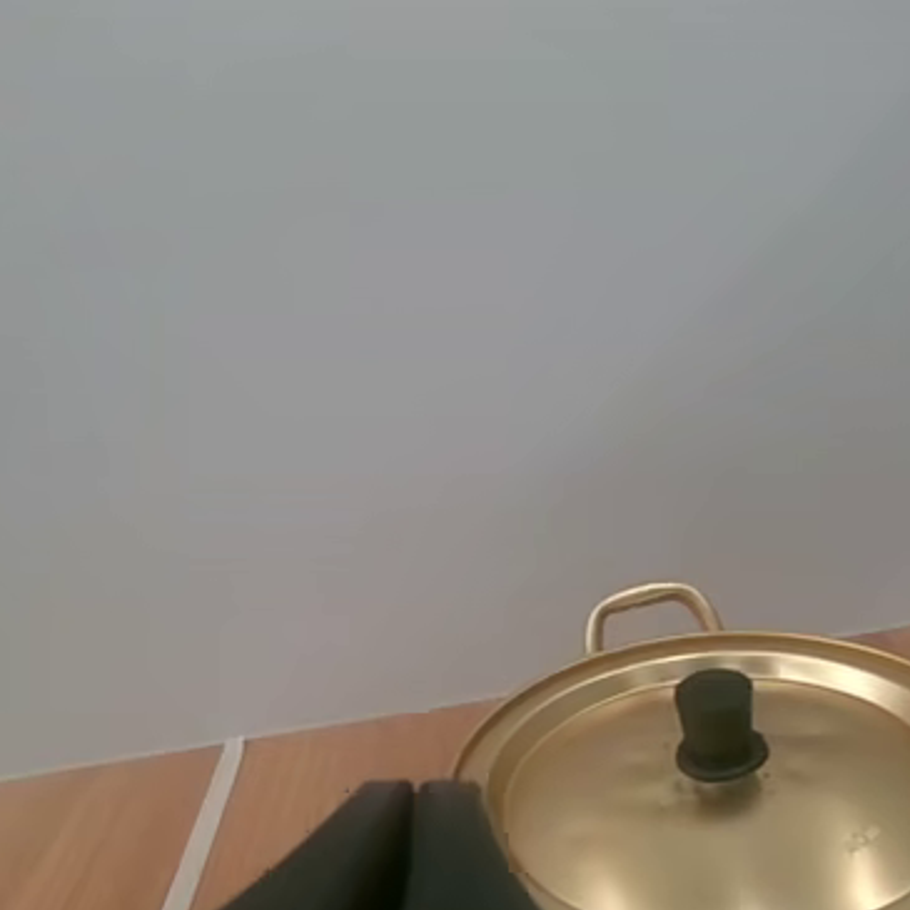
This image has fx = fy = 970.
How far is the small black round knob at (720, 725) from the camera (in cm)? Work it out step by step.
Real size ≈ 3.3 cm
Edge pixels: (718, 669), (722, 781)
Size in pixels = √((722 − 718)² + (781 − 669)²) = 112 px
Depth = focal length × real size / size in pixels = 970 × 3.3 / 112 = 28.6 cm
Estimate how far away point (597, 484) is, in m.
0.473
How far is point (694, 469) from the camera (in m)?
0.472
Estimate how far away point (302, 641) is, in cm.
49.7
